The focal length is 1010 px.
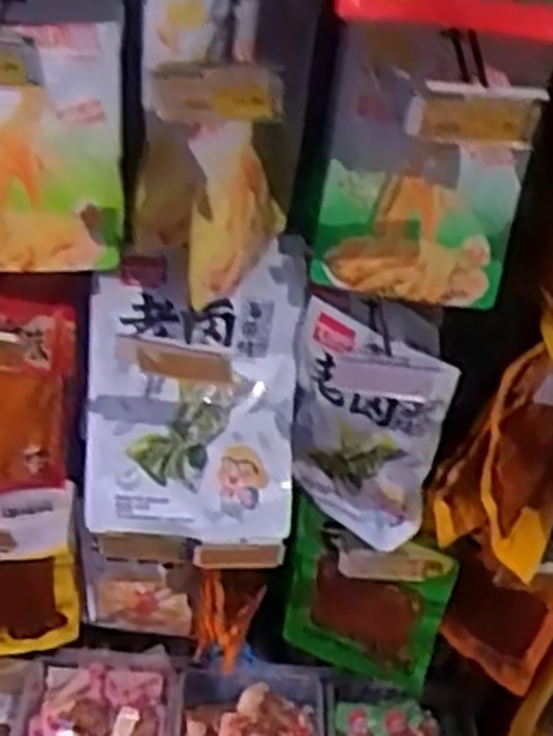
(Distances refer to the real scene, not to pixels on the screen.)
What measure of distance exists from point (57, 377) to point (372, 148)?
39.4cm

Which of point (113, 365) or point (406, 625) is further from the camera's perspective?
point (406, 625)

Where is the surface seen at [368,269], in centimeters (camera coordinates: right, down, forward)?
(8.3, -8.8, 91.5)

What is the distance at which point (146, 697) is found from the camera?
1.377 meters

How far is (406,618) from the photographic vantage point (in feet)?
3.801

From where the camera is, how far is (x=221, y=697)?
4.607 feet

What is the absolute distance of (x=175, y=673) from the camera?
1.379 metres

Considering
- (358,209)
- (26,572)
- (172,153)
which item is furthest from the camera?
(26,572)

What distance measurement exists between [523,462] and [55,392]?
1.599 feet

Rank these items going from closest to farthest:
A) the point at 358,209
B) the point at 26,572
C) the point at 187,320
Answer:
1. the point at 358,209
2. the point at 187,320
3. the point at 26,572

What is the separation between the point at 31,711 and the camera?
1371mm

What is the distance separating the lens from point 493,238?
89.5cm

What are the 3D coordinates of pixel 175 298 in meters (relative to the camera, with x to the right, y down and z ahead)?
(-0.099, -0.068, 0.991)

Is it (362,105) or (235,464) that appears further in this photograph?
(235,464)

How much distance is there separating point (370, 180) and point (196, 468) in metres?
0.324

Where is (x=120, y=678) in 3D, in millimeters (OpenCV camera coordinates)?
(-215, 429, 1376)

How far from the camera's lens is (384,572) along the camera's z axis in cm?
102.8

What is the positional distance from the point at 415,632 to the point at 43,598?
43.8cm

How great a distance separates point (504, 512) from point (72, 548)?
489 mm

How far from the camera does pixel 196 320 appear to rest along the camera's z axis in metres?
0.991

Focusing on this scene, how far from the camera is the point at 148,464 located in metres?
0.998

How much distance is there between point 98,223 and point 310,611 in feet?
1.831

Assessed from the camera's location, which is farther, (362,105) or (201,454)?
(201,454)
